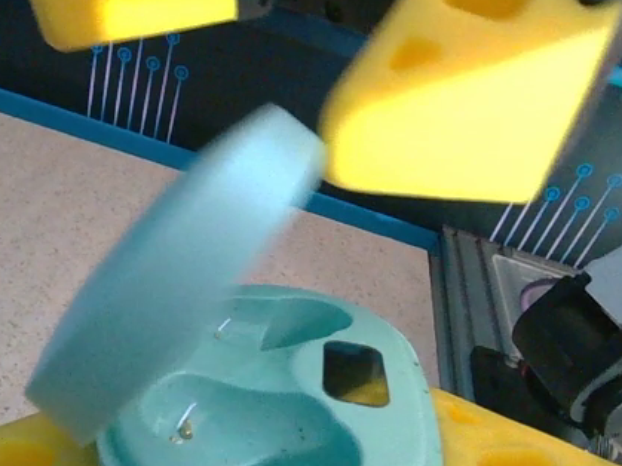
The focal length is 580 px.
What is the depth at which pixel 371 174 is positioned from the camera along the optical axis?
81 millimetres

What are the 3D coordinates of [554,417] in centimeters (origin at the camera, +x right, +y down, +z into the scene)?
(17.3, 13.1, 43.0)

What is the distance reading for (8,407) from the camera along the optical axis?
368mm

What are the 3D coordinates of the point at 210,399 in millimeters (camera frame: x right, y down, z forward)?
(-12, 20, 68)

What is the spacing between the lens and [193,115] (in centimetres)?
70.3

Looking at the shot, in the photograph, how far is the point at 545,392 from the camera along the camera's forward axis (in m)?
0.437

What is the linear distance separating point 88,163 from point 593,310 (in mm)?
505

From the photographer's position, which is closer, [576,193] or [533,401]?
[533,401]

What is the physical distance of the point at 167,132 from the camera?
72.1 centimetres

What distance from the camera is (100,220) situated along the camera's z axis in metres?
0.551

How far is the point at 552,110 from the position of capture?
0.257 ft

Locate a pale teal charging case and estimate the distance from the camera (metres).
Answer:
(278, 451), 0.065 metres

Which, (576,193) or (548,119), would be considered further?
(576,193)

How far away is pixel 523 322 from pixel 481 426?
0.370 m

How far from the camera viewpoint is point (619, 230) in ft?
2.332

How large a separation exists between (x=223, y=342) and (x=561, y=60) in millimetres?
56

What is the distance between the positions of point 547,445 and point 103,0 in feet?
0.334
